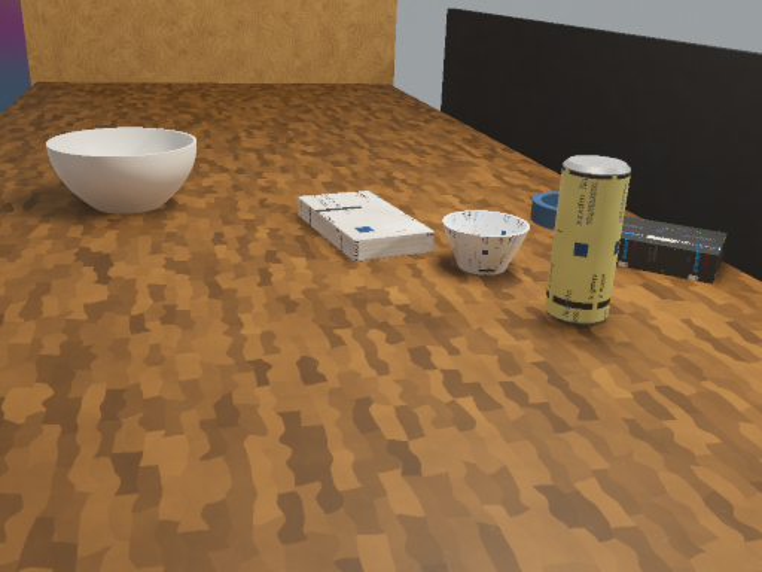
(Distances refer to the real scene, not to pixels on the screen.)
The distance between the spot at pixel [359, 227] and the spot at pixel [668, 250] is 308 mm.
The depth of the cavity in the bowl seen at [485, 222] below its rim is 43 mm.
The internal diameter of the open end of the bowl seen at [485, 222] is 80 mm.
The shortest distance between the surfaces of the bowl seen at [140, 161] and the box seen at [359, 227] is 130 mm.
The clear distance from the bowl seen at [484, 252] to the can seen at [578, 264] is 63 mm.
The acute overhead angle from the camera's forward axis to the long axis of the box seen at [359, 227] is 26 degrees.
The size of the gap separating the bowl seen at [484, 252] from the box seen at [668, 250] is 71 mm.
